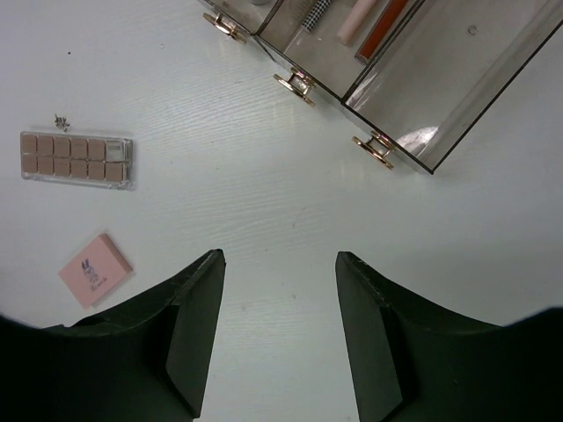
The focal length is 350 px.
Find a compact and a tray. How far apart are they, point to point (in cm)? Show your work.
Compact: pixel (95, 270), depth ≈ 36.7 cm
Tray: pixel (440, 88), depth ≈ 27.9 cm
Gap in the image plane ≈ 36.5 cm
Depth gap = 36.7 - 27.9 = 8.8 cm
Total distance = sqrt(gap in the image plane^2 + depth gap^2) = sqrt(36.5^2 + 8.8^2) = 37.5 cm
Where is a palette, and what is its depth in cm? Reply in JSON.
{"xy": [77, 159], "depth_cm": 35.3}
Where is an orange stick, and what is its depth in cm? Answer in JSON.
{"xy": [380, 26], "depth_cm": 26.7}
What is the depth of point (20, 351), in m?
0.042
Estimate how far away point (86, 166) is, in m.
0.349
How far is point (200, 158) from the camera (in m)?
0.334
